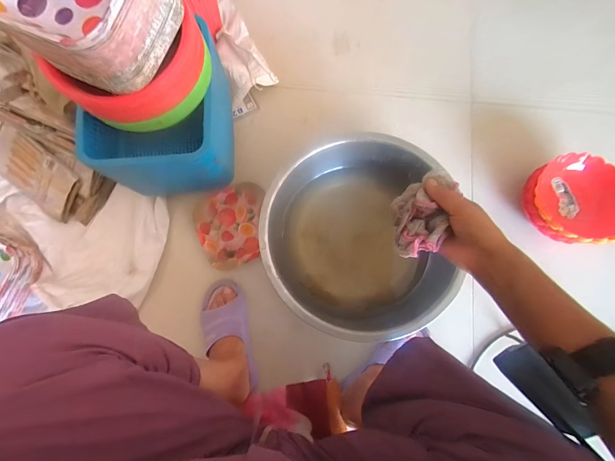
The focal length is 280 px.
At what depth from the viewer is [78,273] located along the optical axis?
0.62 metres

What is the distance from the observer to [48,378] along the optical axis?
21.8 centimetres

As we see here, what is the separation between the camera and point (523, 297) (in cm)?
29.1

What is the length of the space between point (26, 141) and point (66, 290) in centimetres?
33.9

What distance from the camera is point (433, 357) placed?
1.171ft

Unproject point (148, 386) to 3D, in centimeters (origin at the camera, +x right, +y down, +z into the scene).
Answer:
(-15.1, 14.9, 26.4)

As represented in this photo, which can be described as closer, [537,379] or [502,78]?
[537,379]

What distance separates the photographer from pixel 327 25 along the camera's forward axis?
0.77 metres

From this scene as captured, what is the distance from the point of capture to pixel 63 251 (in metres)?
0.64

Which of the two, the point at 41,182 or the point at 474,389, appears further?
the point at 41,182

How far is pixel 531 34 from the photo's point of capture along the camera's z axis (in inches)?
27.80

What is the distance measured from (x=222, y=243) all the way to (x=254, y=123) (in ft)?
1.04

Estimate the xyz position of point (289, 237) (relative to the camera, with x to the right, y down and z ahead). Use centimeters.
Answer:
(-4.0, 1.6, 62.2)

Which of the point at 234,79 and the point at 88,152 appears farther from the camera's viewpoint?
the point at 234,79

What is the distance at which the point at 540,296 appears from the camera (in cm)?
28.2

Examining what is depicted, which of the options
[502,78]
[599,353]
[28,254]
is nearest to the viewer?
[599,353]

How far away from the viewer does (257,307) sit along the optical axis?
61.9 centimetres

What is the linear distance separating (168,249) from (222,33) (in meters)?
0.59

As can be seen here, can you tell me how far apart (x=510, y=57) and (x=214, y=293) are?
97.5 centimetres

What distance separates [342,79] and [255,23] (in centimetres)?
30.0

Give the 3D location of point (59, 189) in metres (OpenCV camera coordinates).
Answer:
(-0.555, -0.091, 0.620)

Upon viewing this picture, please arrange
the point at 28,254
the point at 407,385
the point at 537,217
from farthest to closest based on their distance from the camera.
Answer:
the point at 537,217 → the point at 28,254 → the point at 407,385

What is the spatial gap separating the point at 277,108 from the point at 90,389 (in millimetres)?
678
